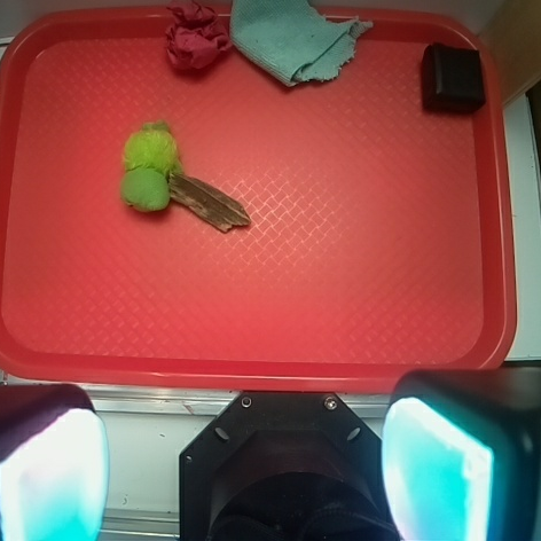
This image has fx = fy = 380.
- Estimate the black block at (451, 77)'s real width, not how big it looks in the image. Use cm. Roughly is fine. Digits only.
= 5
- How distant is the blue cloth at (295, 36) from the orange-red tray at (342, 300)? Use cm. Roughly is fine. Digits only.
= 22
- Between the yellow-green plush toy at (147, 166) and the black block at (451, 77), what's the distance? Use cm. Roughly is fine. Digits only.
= 24
